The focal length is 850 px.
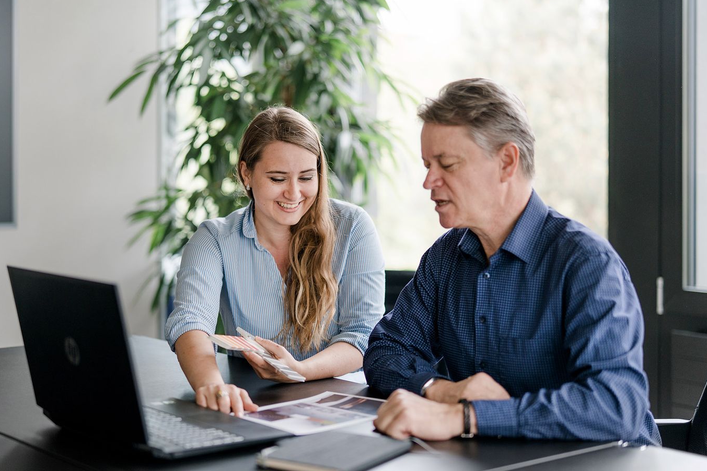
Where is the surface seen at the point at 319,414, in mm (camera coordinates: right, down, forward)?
(-62, 327, 1551)

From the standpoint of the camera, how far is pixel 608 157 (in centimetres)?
301

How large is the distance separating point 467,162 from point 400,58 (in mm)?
2459

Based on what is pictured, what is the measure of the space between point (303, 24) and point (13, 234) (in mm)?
1680

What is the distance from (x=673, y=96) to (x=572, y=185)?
1.78ft

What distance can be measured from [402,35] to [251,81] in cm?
77

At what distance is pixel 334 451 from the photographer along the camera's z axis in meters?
1.28

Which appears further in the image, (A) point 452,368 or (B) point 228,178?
(B) point 228,178

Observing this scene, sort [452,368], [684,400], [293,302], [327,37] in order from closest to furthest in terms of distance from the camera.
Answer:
[452,368]
[293,302]
[684,400]
[327,37]

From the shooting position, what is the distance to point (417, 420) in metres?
1.38

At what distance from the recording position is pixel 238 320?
88.5 inches

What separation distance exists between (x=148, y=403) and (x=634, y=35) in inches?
83.7

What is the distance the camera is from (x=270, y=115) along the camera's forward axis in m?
2.29

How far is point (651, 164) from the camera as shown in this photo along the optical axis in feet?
9.44

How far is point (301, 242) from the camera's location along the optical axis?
226 centimetres

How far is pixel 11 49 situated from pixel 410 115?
73.3 inches

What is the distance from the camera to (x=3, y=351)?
2.30 metres

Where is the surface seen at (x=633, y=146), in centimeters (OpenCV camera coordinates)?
(95, -30, 293)

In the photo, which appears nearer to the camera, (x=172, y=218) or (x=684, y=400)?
(x=684, y=400)

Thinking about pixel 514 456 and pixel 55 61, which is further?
pixel 55 61

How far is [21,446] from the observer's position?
139cm

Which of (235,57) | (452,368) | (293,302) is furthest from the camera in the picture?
(235,57)

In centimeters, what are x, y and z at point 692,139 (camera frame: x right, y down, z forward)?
(110, -31, 280)
